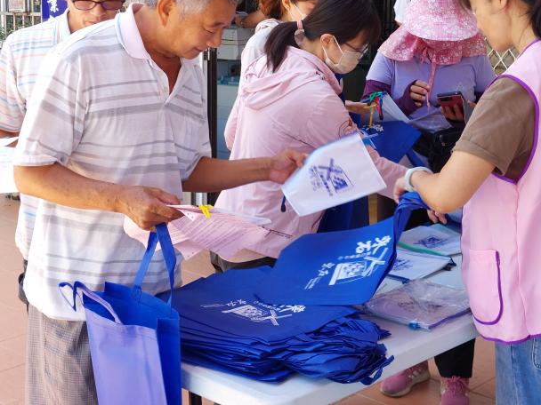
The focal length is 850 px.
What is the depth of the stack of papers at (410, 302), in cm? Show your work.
Edge pixels: (364, 307), (469, 307)
True size ≈ 25.8 cm
Size in the image = 469 - 364 = 105 px
Distance from the camera = focal length × true size / size in the image = 850 × 25.8 / 105 = 208.9 cm
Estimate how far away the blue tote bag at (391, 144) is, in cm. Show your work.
Edge pixels: (362, 131), (418, 131)
True size ≈ 18.9 cm
Size in the image = 418 - 362 = 56 px
Distance from the camera = focal length × true size / size in the image = 850 × 18.9 / 56 = 286.9 cm
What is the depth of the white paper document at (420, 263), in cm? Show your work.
Edge pixels: (396, 252), (451, 262)
True size ≈ 15.8 cm
Size in the image = √((451 - 396)² + (262 - 252)²) = 56 px
Distance from the camera = focal length × true size / size in the image = 850 × 15.8 / 56 = 239.8 cm
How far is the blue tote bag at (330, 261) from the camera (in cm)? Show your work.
Edge pixels: (258, 286), (396, 256)
True size ≈ 33.8 cm
Size in the image = √((396 - 258)² + (286 - 256)²) = 141 px
Distance from the camera = focal length × true size / size in the image = 850 × 33.8 / 141 = 203.8 cm
